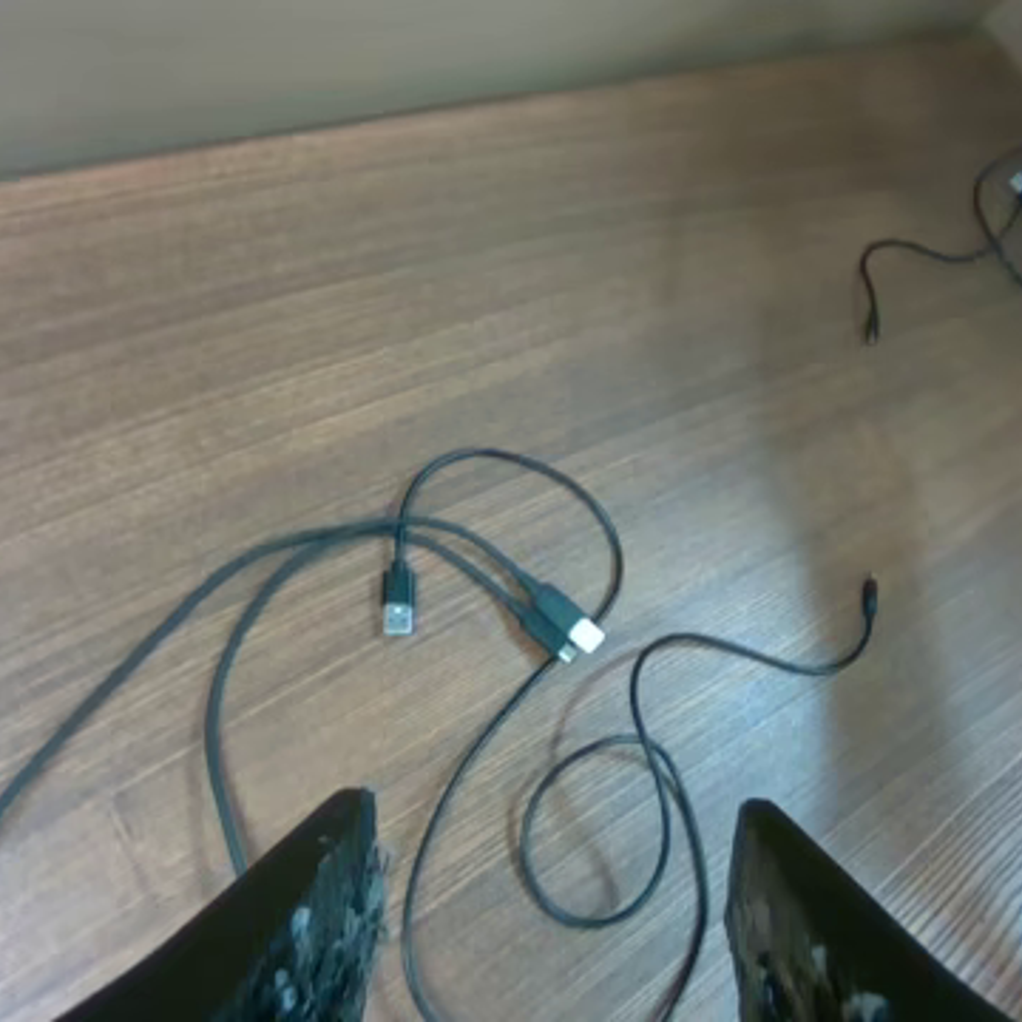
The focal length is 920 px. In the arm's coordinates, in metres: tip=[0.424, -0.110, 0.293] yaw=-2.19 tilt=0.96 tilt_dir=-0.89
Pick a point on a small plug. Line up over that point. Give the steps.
Small plug: pixel (398, 580)
Spot straight below the gripper: (276, 924)
Error right in the picture: about 0.034 m
Error up in the picture: about 0.146 m
Picture right, in the arm's axes = (cos(yaw), sin(yaw)) = (cos(-2.19), sin(-2.19)) = (-0.580, -0.814)
Picture up, in the arm's axes = (-sin(yaw), cos(yaw)) = (0.814, -0.580)
Move = error right * picture right + error up * picture up = 0.034 * (-0.580, -0.814) + 0.146 * (0.814, -0.580) = (0.099, -0.112) m
Target = tip + move = (0.424, -0.110) + (0.099, -0.112) = (0.523, -0.222) m
Distance to move = sqrt(0.099^2 + (-0.112)^2) = 0.149 m
Lined up to begin with (within 0.02 m)? 0.149 >= 0.02, so no
